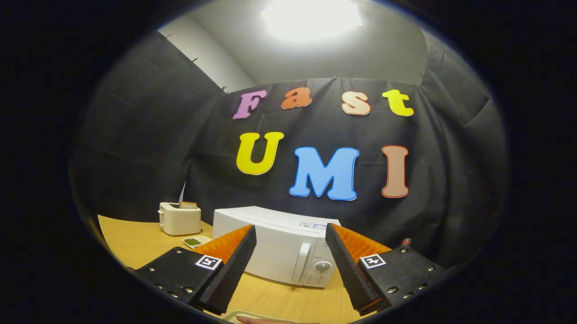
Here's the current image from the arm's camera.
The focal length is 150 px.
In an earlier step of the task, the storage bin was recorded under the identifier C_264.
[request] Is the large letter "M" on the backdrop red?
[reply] No, it is not.
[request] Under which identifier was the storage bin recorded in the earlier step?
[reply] The storage bin was recorded under the identifier C_264.
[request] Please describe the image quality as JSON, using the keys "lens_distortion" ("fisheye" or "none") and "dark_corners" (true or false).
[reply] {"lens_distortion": "fisheye", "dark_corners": true}
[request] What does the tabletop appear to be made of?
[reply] The tabletop appears to be made of light-coloured wood or a wood-effect laminate.
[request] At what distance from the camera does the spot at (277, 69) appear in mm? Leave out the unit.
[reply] 1716
